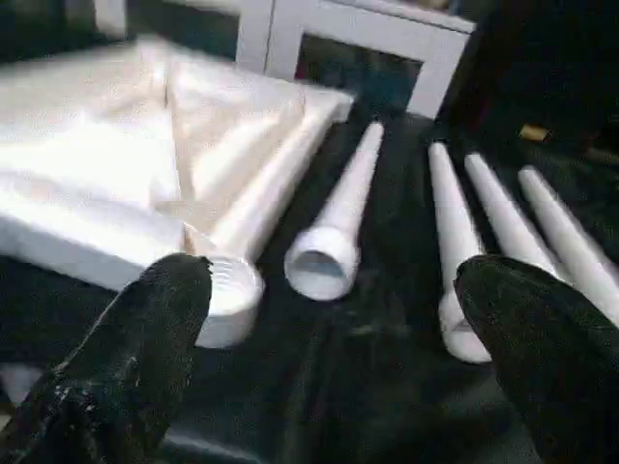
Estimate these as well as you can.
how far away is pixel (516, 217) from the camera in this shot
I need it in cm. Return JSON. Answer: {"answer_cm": 42.0}
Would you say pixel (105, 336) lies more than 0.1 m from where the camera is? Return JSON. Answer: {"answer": false}
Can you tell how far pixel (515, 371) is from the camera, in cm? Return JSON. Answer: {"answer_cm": 8.3}
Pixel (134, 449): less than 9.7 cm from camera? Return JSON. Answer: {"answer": true}
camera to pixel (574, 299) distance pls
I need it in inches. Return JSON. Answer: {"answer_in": 3.0}
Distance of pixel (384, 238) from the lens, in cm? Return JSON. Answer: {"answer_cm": 38.1}
